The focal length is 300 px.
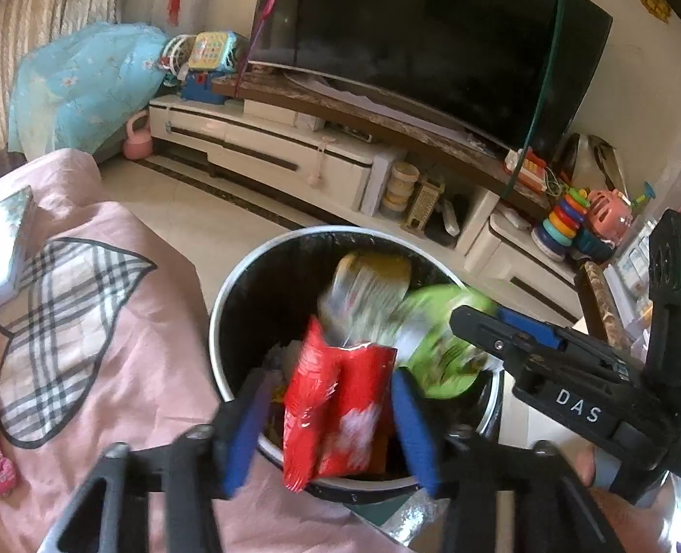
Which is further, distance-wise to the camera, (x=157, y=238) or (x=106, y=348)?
(x=157, y=238)

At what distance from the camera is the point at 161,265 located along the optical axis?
0.737ft

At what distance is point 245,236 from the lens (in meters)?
0.984

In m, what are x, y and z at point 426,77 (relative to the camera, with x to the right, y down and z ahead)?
(0.298, -0.685, 0.828)

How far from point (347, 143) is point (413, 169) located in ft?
0.773

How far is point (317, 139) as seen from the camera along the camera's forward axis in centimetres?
92.3

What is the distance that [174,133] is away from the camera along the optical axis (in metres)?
1.115

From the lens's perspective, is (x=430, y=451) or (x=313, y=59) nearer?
(x=430, y=451)

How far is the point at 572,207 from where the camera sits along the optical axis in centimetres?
67.9

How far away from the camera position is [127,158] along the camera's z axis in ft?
3.930

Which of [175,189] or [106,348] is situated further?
[175,189]

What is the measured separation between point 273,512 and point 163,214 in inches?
44.69

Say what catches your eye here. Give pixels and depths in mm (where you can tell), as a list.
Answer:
- green wrapper (443, 340): 170 mm
- plaid heart (64, 330)
- white TV stand (278, 155): 988 mm
- red snack wrapper (341, 403): 122 mm

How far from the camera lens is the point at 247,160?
41.43 inches

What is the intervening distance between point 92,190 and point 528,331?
52.5 cm

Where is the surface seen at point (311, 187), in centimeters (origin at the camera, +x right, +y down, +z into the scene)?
(-9.8, -31.3, 101.4)

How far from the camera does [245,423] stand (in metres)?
0.077

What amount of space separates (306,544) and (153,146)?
1680mm
